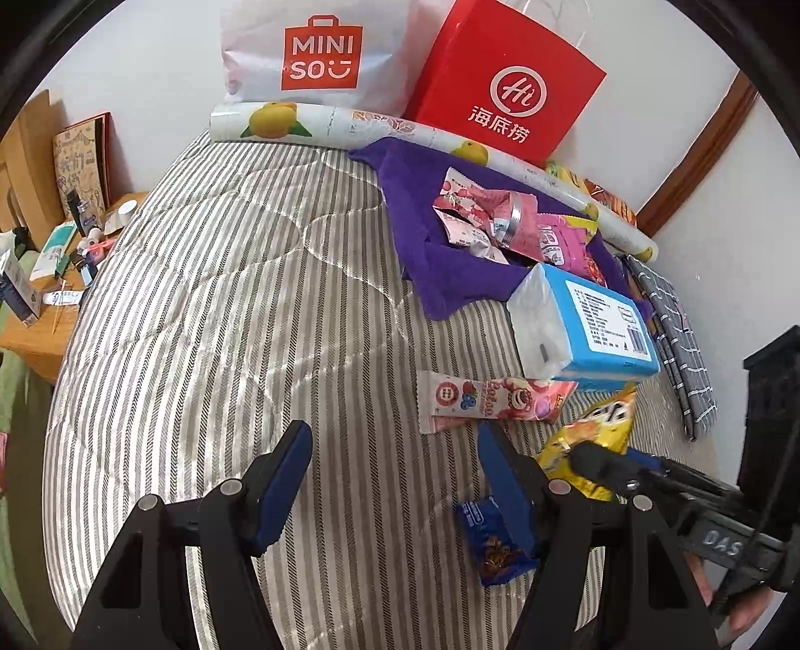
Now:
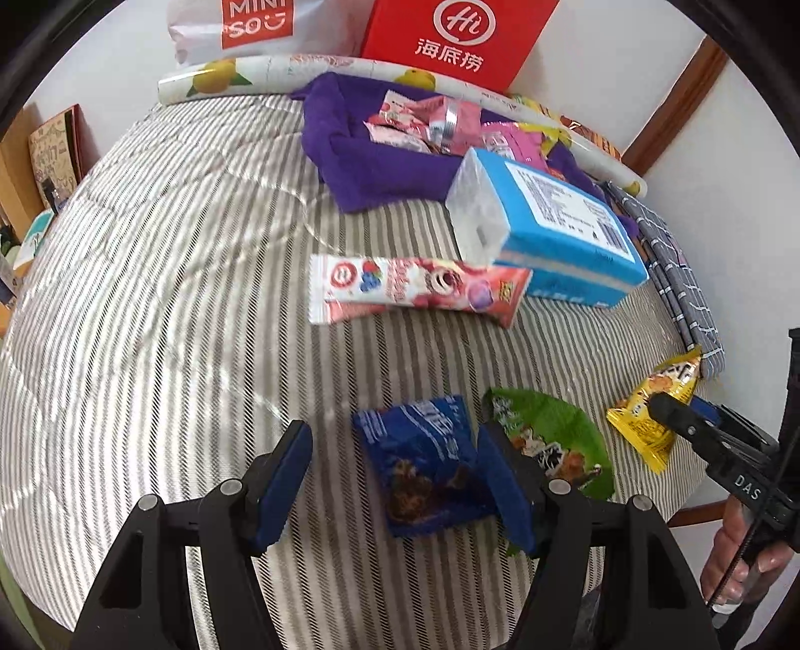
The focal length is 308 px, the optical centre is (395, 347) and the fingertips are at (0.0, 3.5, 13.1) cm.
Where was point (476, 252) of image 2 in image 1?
[537, 364]
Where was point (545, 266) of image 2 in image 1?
[587, 376]
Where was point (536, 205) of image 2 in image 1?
[589, 329]
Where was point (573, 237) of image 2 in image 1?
[612, 354]
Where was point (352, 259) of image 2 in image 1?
[452, 378]
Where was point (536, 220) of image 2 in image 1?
[589, 346]
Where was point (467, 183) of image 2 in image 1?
[532, 298]
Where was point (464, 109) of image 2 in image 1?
[526, 208]
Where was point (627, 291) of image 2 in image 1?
[641, 380]
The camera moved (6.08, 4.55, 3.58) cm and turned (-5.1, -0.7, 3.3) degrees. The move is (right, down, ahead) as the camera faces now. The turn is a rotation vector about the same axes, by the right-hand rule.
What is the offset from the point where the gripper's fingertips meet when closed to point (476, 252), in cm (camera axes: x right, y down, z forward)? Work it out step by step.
Match in image 1: (537, 364)
Lens distortion: too large to triangulate
Depth by eye ≈ 18.0 cm
Right of the camera ≈ 5.0 cm
Down from the camera ≈ -5.9 cm
From the fingertips = (right, down, depth) - fingertips = (5.0, -5.9, 18.0) - (0.0, 3.5, 13.1) = (5.0, -9.4, 4.9) cm
Between the fingers? no
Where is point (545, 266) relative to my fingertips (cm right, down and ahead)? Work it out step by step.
Match in image 1: (587, 376)
Lens distortion: too large to triangulate
Depth by eye ≈ 17.0 cm
Right of the camera ≈ 9.3 cm
Down from the camera ≈ -5.0 cm
From the fingertips = (right, down, depth) - fingertips = (9.3, -5.0, 17.0) - (0.0, 3.5, 13.1) = (9.3, -8.5, 3.9) cm
Between the fingers? no
